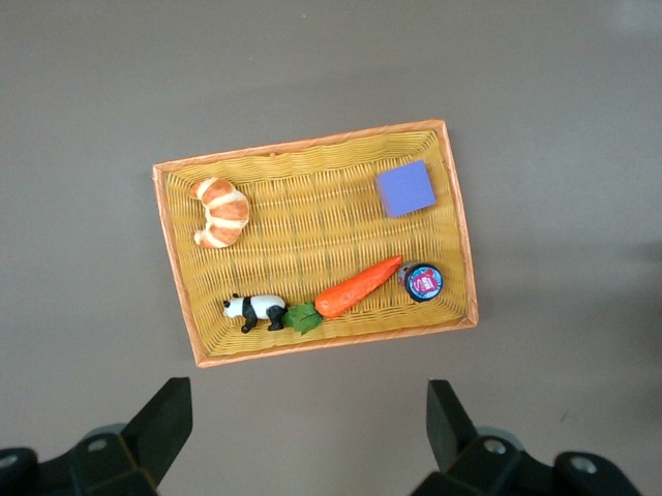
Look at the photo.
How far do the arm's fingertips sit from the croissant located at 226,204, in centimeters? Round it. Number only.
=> 42
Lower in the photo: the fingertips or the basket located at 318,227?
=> The fingertips.
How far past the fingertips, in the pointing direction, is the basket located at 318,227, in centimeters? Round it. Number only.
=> 43
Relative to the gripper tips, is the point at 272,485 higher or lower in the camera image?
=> Lower.
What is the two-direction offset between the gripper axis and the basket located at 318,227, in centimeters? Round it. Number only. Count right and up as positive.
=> (-1, 6)
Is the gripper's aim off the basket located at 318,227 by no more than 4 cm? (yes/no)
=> No.
